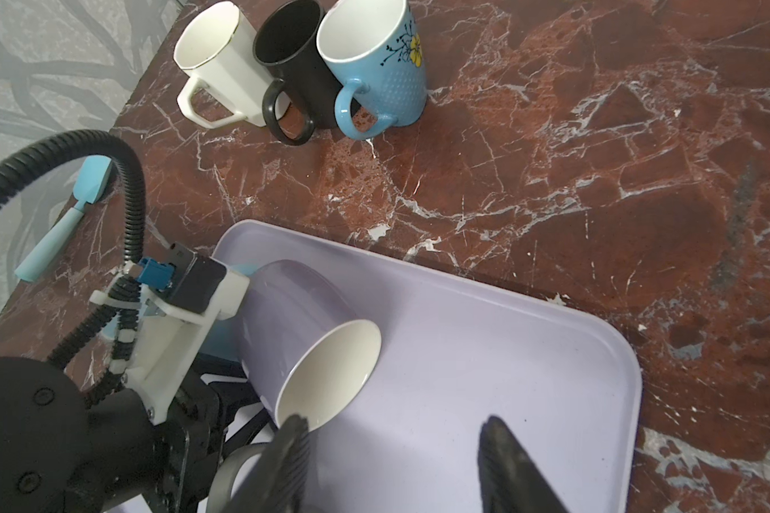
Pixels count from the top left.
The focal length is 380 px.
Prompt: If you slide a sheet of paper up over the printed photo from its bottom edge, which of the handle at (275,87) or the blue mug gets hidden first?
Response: the handle

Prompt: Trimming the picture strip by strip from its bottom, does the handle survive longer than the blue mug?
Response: no

